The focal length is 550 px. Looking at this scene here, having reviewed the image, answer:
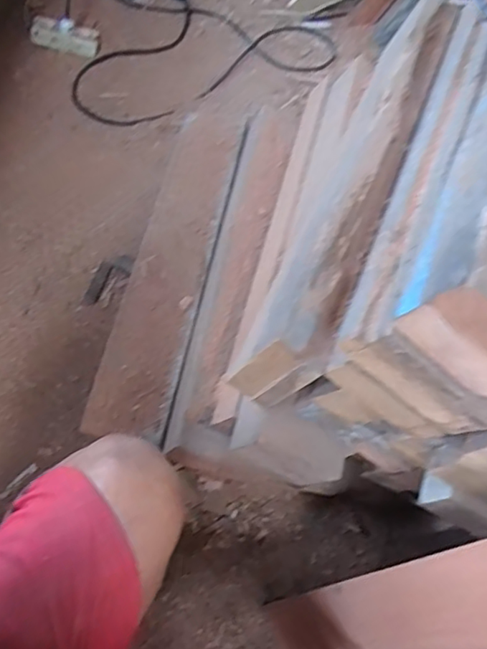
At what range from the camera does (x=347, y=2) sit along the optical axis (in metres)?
1.469

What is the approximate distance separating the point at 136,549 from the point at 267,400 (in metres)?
0.213

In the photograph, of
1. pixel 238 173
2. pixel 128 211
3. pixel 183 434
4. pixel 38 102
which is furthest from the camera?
pixel 38 102

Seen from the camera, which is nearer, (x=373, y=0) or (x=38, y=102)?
(x=38, y=102)

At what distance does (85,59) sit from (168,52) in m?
0.212

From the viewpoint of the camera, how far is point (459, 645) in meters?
0.460

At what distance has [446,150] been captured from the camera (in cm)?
55.6

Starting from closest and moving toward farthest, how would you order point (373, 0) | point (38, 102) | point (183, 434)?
point (183, 434) → point (38, 102) → point (373, 0)

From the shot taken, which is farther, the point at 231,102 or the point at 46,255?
the point at 231,102

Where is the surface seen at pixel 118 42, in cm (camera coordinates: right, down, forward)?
(-31.8, -71.3, 137.5)

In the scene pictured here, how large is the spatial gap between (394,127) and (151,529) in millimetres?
523

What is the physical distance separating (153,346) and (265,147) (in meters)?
0.425

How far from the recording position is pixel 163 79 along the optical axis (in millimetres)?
1340

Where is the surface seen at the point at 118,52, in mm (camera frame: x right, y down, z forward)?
(-315, -681, 1362)

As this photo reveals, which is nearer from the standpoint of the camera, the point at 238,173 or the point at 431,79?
the point at 431,79

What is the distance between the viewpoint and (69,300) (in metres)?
1.028

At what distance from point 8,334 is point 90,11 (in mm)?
974

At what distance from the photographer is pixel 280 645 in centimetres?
77.7

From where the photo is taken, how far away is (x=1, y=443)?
86.7cm

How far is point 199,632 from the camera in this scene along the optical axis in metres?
0.774

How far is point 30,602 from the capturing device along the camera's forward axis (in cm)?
41.1

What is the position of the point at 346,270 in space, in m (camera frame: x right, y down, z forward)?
(0.101, -0.054, 0.563)

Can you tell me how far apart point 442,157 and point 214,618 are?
2.183 ft
